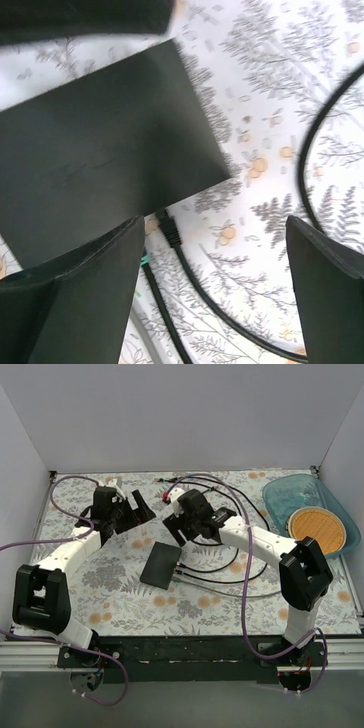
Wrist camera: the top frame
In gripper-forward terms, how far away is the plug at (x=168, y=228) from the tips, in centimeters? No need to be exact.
4 cm
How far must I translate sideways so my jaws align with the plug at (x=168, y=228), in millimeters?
Left by 35 mm
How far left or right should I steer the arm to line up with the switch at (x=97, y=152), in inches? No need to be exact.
Left by 3 in
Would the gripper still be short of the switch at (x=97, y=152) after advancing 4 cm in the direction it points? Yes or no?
Yes
